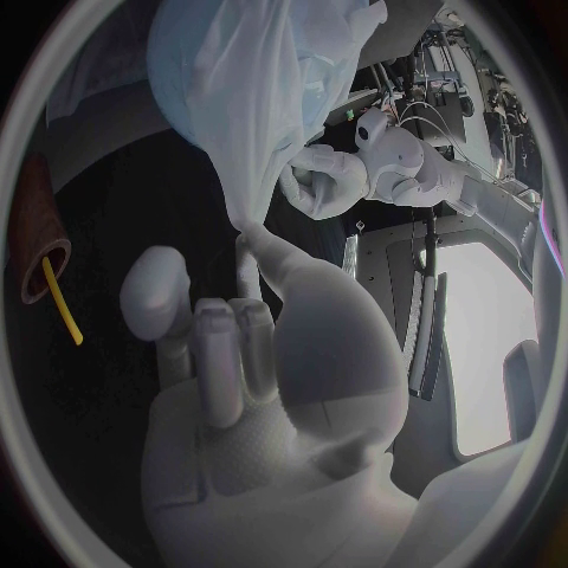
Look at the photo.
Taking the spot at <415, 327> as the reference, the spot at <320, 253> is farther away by 1233 mm.
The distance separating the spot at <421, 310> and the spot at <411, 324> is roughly 65 mm.
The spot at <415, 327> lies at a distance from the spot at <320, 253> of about 1290 mm.
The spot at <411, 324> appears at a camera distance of 440 mm.
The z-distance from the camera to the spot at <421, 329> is 418 mm.
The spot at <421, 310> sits 438 mm from the camera.
